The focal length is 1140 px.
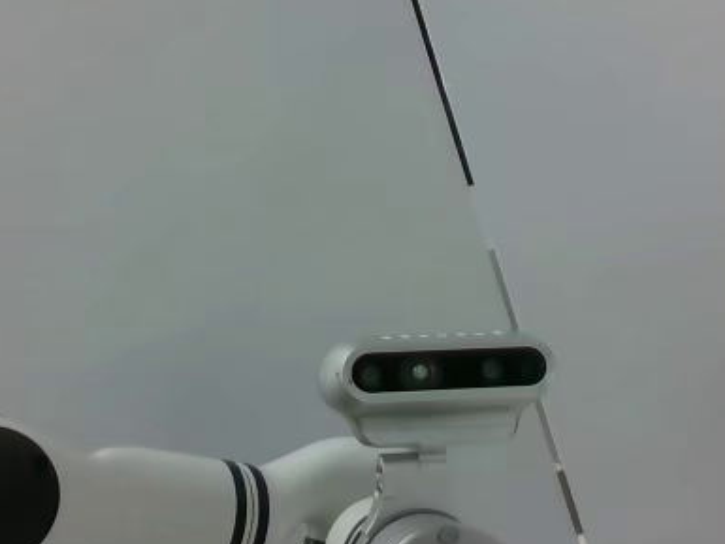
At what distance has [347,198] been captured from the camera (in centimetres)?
73.2

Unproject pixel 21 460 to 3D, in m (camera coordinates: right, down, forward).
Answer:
(-0.139, 0.077, 0.461)

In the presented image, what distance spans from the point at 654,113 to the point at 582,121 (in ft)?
0.14

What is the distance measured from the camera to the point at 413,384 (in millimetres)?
464

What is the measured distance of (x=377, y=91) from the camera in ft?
2.38

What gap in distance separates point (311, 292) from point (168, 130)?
0.14 m

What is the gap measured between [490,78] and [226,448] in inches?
11.42

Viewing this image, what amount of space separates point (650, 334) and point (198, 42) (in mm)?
340

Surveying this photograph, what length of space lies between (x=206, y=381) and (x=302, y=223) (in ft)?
0.40

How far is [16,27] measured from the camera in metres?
0.74

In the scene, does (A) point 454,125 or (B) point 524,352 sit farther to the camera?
(A) point 454,125

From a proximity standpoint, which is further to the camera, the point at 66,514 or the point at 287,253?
the point at 287,253

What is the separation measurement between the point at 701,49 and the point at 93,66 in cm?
38.2

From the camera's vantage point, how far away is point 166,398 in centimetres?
74.4

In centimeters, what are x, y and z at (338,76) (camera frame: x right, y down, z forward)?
(-1.6, -12.5, 72.9)

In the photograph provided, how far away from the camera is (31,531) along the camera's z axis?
461 millimetres

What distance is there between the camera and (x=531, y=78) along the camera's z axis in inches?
28.19

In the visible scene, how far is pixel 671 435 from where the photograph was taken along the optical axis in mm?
712

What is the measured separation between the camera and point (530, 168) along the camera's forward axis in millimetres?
718

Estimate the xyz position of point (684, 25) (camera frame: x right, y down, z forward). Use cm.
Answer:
(19.6, -15.0, 70.7)
